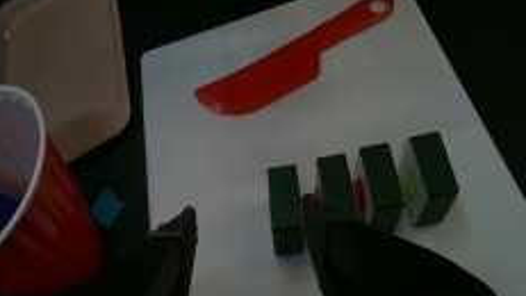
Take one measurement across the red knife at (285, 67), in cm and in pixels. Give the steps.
Physical span ≈ 16.6 cm
Edge pixels: (212, 108), (392, 10)
Apparent span = √((392 - 212)² + (108 - 10)²) = 205 px
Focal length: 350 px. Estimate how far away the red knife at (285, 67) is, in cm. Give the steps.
Distance = focal length × physical span / apparent span = 350 × 16.6 / 205 = 28.3 cm
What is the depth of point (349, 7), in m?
0.307
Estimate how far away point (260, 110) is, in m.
0.281
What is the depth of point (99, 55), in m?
0.337
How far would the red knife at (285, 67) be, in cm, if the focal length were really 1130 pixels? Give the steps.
Distance = focal length × physical span / apparent span = 1130 × 16.6 / 205 = 91.5 cm
